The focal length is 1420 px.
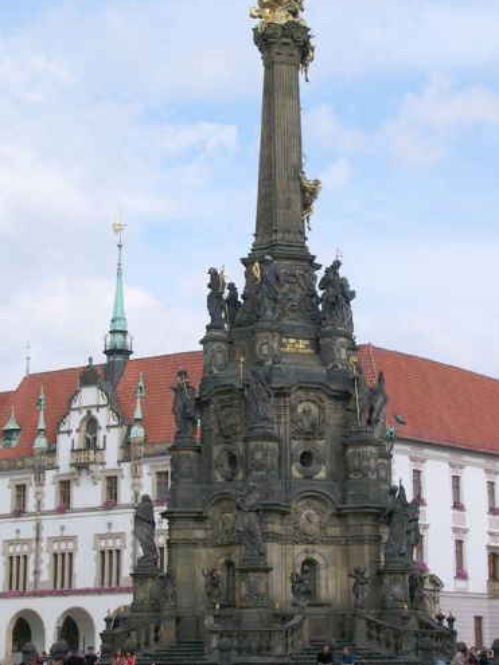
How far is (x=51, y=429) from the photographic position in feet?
220

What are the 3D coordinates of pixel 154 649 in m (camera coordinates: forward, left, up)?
(32.28, 2.16, -7.18)

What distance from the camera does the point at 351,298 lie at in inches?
1361

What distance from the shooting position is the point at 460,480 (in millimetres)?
62603

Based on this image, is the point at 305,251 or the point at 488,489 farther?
the point at 488,489

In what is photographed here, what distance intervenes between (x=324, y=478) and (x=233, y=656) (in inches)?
196

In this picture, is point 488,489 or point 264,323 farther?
point 488,489

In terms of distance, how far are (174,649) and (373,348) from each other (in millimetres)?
33911

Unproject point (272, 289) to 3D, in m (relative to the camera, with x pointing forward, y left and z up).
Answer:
(33.95, -0.55, 1.03)

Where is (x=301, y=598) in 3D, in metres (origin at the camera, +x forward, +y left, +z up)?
(32.01, -1.18, -5.99)

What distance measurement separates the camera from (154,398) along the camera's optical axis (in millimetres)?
64602

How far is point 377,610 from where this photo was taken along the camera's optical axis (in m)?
32.2

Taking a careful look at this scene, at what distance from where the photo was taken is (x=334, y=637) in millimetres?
32125

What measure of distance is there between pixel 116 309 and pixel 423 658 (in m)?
43.4

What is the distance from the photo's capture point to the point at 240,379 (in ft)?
110

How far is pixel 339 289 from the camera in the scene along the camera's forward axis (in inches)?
1349

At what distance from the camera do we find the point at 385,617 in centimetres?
3192

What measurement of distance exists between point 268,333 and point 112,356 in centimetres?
3690

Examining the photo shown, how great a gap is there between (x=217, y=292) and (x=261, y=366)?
2855 millimetres

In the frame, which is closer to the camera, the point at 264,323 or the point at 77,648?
the point at 264,323

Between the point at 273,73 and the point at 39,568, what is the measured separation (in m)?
34.6
